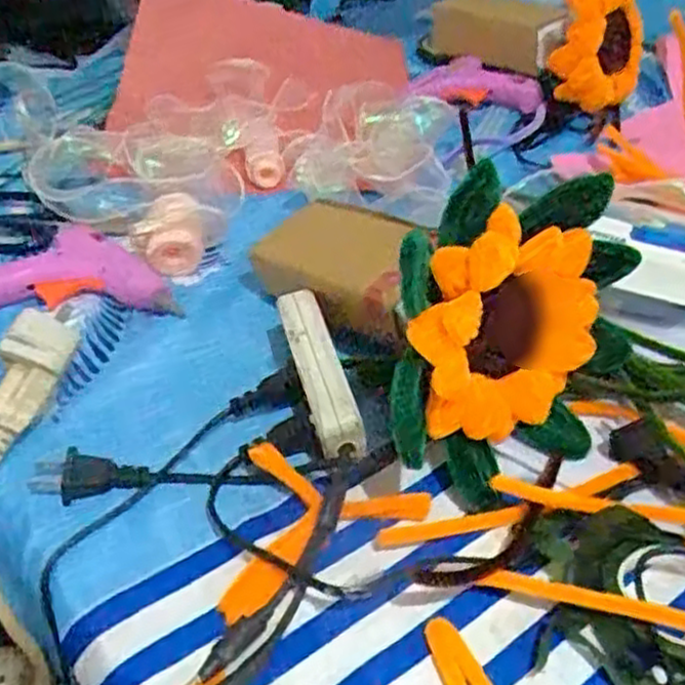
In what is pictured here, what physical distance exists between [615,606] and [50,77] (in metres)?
0.763

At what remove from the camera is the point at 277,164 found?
0.628 meters

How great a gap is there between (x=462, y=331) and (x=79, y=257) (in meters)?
0.281

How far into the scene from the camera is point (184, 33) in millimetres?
819

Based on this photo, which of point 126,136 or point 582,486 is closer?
point 582,486

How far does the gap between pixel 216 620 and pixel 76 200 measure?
0.362 metres

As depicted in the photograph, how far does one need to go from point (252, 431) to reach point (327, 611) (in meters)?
0.107

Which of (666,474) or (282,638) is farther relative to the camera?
(666,474)

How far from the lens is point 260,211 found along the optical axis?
1.837 feet

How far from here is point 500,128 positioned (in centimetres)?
66.4

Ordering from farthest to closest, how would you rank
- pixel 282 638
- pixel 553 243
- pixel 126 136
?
1. pixel 126 136
2. pixel 553 243
3. pixel 282 638

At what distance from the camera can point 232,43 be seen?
90.3cm

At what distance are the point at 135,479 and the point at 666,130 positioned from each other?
524 mm

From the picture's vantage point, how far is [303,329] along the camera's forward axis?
0.432 metres

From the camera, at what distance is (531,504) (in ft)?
1.243

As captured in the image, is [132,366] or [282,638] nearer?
[282,638]

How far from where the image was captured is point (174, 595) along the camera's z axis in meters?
0.357

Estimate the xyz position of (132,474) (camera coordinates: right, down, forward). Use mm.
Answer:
(-107, 67, 407)

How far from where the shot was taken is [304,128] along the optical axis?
2.130ft

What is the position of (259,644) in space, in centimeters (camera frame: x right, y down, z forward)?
(-3.4, 12.6, 33.3)

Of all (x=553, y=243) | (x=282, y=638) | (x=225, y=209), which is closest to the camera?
(x=282, y=638)

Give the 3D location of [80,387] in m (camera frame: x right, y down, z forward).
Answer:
(-0.151, 0.026, 0.460)

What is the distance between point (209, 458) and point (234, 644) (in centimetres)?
11.0
